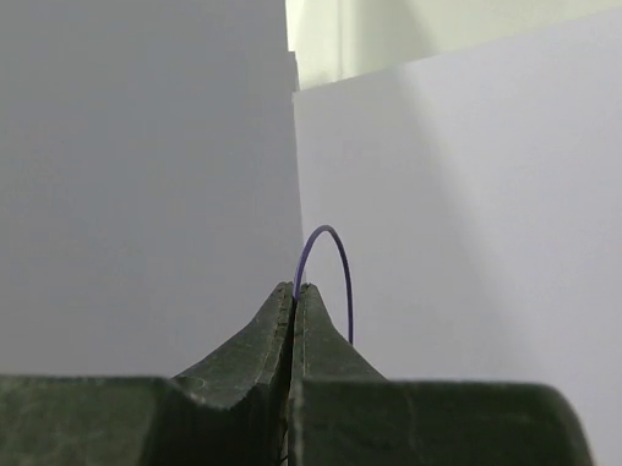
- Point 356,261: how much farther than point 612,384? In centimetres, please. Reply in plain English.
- Around 23.7 centimeters, I think.
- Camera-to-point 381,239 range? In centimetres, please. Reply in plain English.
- Roughly 59.6 centimeters from the viewpoint.
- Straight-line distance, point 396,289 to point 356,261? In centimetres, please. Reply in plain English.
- Roughly 7.3 centimeters.
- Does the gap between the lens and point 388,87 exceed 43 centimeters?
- Yes
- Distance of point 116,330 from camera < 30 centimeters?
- No
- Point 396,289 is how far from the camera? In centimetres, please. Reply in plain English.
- 58.2 centimeters, roughly.
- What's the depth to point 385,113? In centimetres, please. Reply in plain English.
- I'd estimate 57.9 centimeters.
